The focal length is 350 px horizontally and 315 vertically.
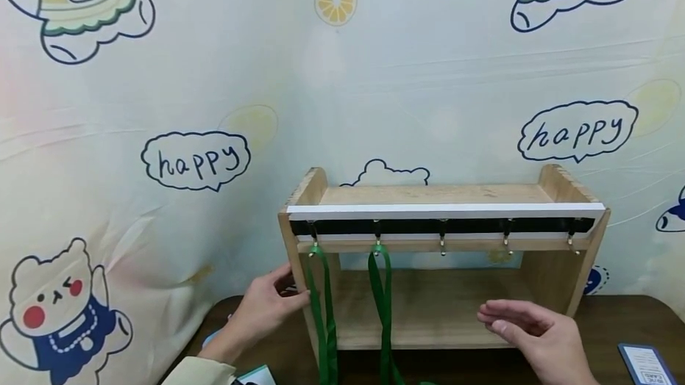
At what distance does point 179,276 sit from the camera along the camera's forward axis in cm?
73.2

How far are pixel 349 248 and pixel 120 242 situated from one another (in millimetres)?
407

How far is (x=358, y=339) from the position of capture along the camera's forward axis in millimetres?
546

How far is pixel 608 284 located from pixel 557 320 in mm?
500

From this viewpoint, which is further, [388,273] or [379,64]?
[379,64]

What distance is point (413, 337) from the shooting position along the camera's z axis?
1.750 ft

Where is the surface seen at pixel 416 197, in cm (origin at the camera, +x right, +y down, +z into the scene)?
(12.1, 1.0, 55.4)

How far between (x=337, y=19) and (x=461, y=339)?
0.566 meters

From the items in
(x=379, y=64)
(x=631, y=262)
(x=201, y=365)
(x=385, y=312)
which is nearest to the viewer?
(x=201, y=365)

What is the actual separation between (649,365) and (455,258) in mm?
406

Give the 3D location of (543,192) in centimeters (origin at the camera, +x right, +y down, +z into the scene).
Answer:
(33.2, -0.2, 52.7)

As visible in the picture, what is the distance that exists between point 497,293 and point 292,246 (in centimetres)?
41.3

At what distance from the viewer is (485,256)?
68.4 centimetres

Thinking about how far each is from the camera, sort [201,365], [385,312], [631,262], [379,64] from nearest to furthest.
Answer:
[201,365]
[385,312]
[379,64]
[631,262]

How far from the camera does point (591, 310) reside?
71.3cm

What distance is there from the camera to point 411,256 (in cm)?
71.9

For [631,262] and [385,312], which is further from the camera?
[631,262]

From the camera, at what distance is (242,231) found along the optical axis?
2.485 feet

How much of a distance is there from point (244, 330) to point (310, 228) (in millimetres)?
159

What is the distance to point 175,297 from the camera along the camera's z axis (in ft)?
2.418

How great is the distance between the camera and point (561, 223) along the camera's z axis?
398 millimetres

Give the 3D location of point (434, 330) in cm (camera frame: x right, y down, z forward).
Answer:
(14.9, 25.4, 53.9)

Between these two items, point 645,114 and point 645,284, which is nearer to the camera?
point 645,114
